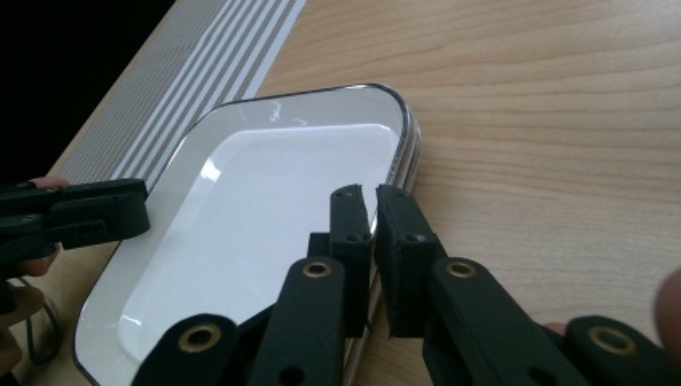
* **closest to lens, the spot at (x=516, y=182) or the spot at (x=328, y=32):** the spot at (x=516, y=182)
